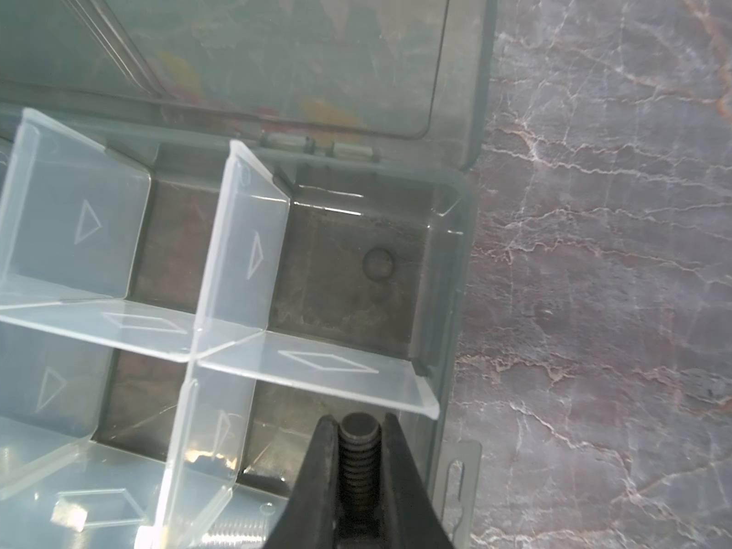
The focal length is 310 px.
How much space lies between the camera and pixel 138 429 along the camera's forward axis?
147 millimetres

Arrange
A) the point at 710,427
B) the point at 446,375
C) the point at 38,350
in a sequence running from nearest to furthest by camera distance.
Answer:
1. the point at 446,375
2. the point at 38,350
3. the point at 710,427

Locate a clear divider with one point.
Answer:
(317, 375)

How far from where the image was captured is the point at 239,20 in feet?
0.514

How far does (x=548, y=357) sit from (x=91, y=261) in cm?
20.1

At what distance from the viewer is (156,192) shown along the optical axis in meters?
0.151

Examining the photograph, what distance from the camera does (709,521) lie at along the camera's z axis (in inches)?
5.22

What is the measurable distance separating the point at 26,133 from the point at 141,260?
2.55 inches

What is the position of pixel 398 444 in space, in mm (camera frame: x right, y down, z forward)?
(8, 41, 81)

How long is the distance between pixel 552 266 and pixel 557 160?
4.7cm

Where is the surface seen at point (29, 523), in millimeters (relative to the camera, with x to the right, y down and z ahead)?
(-114, 79, 105)

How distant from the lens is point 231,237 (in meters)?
0.098

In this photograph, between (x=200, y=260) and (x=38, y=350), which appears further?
(x=200, y=260)

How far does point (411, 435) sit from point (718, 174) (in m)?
0.172

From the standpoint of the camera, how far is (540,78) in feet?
0.478

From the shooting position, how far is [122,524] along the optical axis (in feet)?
0.357

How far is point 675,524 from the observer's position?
133 millimetres

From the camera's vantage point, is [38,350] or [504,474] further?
[504,474]
